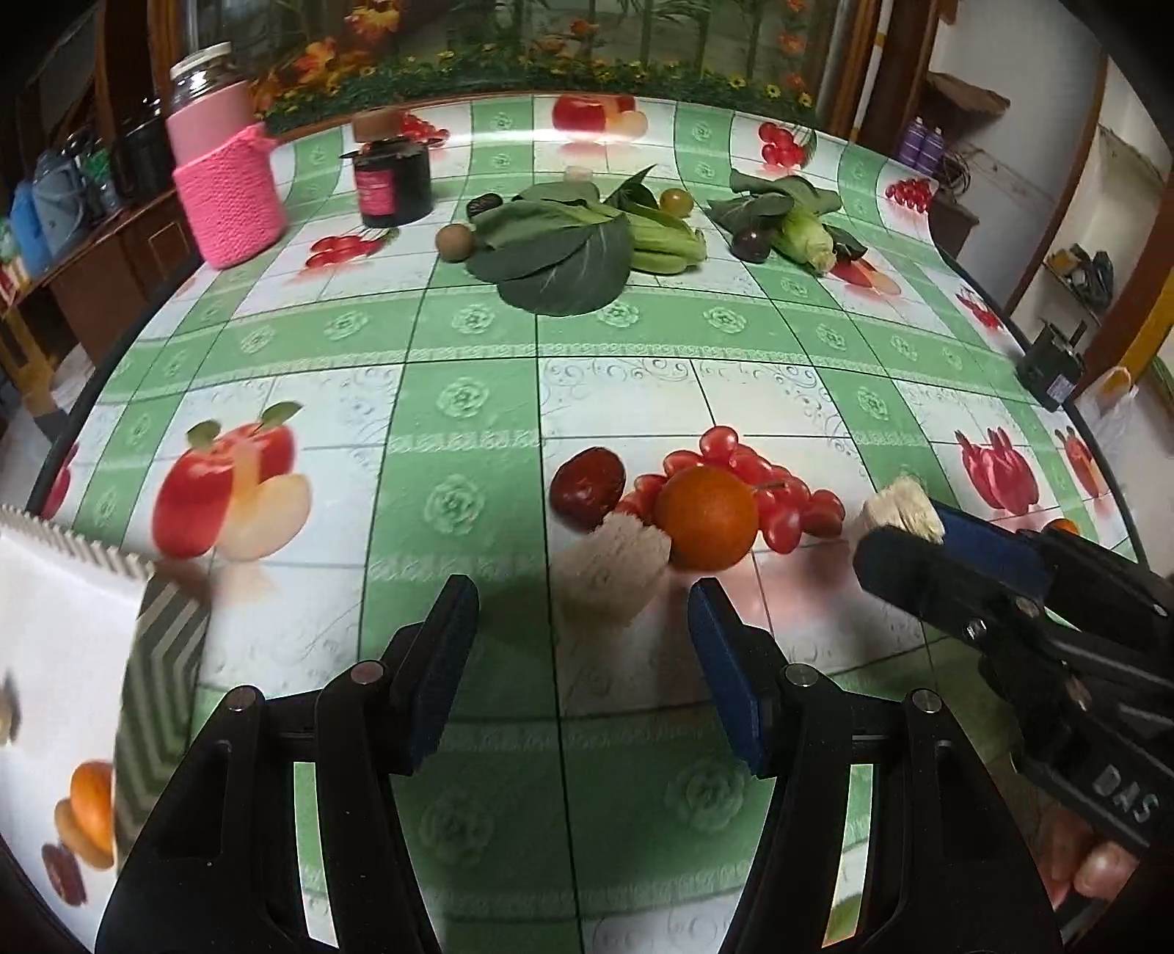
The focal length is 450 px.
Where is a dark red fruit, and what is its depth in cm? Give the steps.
Position in the image: (587, 478)
Endpoints: (559, 519), (616, 455)
Size in pixels = sqrt((616 - 559)^2 + (519 - 455)^2) = 86 px
Actual size: about 2.7 cm
Depth = focal length * actual size / size in pixels = 450 * 2.7 / 86 = 14.1 cm
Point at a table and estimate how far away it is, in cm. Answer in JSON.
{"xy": [469, 412], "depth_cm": 17.1}
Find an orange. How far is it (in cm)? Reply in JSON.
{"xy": [706, 518], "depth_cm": 12.0}
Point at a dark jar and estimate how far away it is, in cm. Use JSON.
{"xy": [392, 184], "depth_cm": 24.3}
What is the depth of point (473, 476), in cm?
15.5
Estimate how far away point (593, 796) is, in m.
0.100
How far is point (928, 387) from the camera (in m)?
0.213
